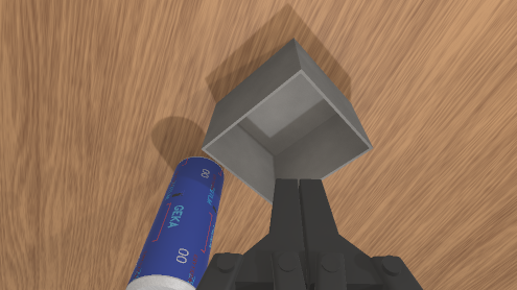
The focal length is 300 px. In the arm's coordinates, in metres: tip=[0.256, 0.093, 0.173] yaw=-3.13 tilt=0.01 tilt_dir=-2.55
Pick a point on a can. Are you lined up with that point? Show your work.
Can: at (181, 231)
Going straight down, the gripper lands at: (281, 45)
Error right in the image ~ -0.076 m
Error up in the image ~ -0.121 m
Image right, in the arm's axes = (cos(yaw), sin(yaw)) = (cos(-3.13), sin(-3.13)) = (-1.000, -0.012)
Image up, in the arm's axes = (-sin(yaw), cos(yaw)) = (0.012, -1.000)
Move = error right * image right + error up * image up = -0.076 * (-1.000, -0.012) + (-0.121) * (0.012, -1.000) = (0.075, 0.122) m
New position = tip + move = (0.256, 0.093) + (0.075, 0.122) = (0.331, 0.215) m
Length of the move = sqrt(0.075**2 + 0.122**2) = 0.143 m
Lined up (within 0.02 m)? 0.143 >= 0.02, so no
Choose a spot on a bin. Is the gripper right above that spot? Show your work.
Bin: at (284, 124)
Going straight down, the gripper lands at: (281, 45)
Error right in the image ~ 0.006 m
Error up in the image ~ -0.080 m
Image right, in the arm's axes = (cos(yaw), sin(yaw)) = (cos(-3.13), sin(-3.13)) = (-1.000, -0.012)
Image up, in the arm's axes = (-sin(yaw), cos(yaw)) = (0.012, -1.000)
Move = error right * image right + error up * image up = 0.006 * (-1.000, -0.012) + (-0.080) * (0.012, -1.000) = (-0.007, 0.080) m
New position = tip + move = (0.256, 0.093) + (-0.007, 0.080) = (0.249, 0.173) m
Length of the move = sqrt((-0.007)**2 + 0.080**2) = 0.080 m
Lined up (within 0.02 m)? 0.080 >= 0.02, so no
